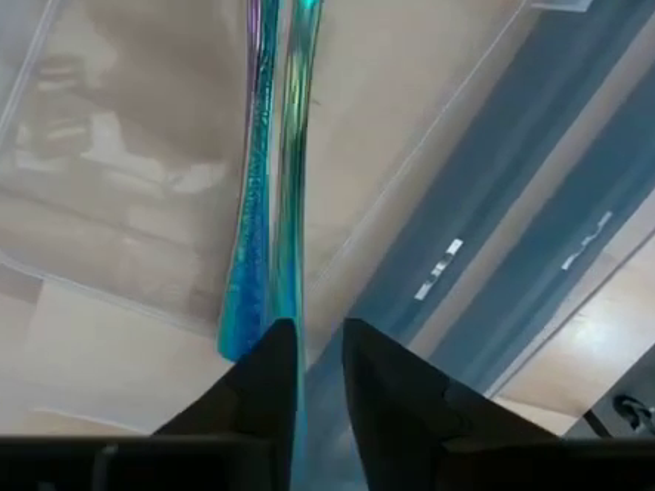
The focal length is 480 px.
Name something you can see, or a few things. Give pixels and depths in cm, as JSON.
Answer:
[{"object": "teal-blue iridescent utensil", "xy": [256, 201], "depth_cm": 15.7}]

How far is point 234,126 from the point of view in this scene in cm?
14.6

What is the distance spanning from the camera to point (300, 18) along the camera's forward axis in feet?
0.453

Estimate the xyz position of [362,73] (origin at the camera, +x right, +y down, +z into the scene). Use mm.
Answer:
(11, -54, 152)

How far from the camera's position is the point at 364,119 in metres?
0.160

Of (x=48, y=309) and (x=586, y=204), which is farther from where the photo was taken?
(x=586, y=204)

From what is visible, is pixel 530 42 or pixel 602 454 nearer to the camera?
pixel 602 454

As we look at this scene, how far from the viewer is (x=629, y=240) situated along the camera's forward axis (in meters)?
0.235

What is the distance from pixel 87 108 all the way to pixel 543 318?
0.631 feet

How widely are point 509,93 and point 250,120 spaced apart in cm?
8.8

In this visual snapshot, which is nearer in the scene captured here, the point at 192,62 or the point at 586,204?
the point at 192,62

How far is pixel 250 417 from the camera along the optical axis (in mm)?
61

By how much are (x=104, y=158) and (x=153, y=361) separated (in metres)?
0.082

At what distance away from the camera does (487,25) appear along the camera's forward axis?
0.155m

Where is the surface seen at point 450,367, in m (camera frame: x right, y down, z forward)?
(0.056, 0.056, 0.225)

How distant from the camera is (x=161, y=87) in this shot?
13.5cm

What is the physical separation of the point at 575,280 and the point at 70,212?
195mm

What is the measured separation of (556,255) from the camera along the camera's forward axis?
0.675 ft
